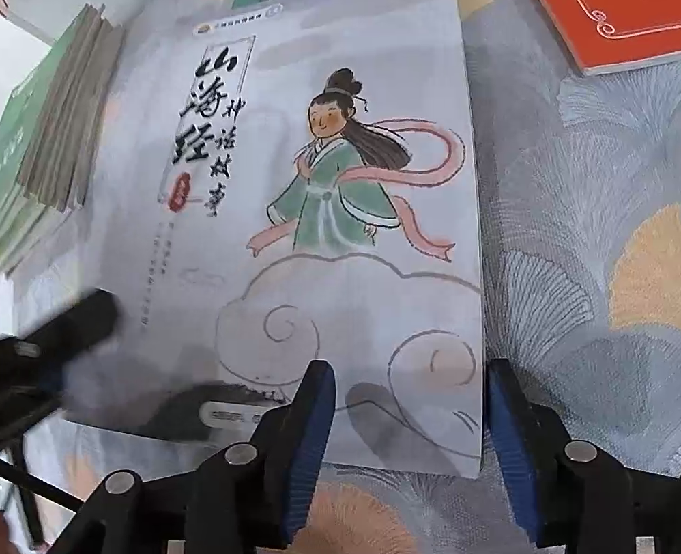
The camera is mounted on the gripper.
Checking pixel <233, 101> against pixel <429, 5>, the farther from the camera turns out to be pixel <233, 101>.
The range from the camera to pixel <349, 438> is 13 centimeters.
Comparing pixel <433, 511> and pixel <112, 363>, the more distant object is pixel <112, 363>.
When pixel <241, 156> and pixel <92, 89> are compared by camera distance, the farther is pixel <92, 89>.
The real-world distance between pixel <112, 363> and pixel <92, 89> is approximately 24 centimeters.
